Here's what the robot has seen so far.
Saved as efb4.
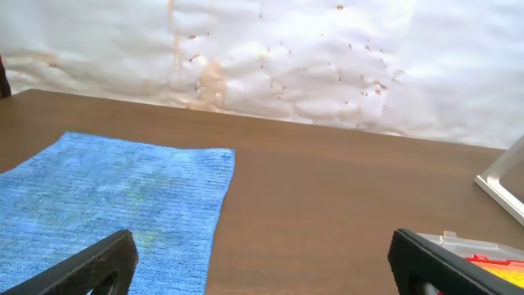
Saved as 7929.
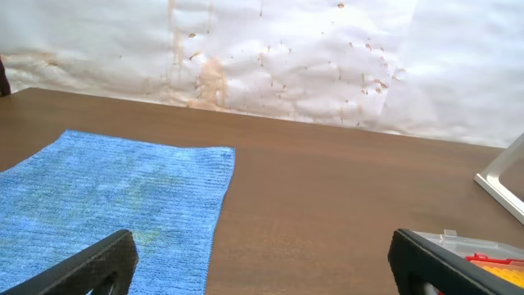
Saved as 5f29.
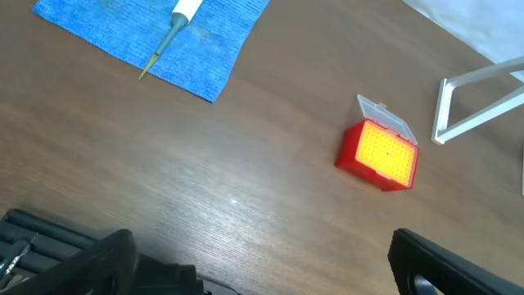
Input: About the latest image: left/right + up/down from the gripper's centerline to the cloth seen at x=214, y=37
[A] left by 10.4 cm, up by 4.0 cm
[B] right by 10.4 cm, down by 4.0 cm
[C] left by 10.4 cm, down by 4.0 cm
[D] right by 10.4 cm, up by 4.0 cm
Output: [A] left by 10.4 cm, up by 4.0 cm
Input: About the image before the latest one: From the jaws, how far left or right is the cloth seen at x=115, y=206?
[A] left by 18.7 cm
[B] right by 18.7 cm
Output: [A] left by 18.7 cm
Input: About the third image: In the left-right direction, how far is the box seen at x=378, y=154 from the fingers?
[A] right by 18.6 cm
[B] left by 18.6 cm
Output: [A] right by 18.6 cm
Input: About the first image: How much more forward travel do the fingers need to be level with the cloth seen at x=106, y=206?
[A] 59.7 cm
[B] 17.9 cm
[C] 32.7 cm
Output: [B] 17.9 cm
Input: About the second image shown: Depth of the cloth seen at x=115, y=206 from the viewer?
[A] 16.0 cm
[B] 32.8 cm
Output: [B] 32.8 cm
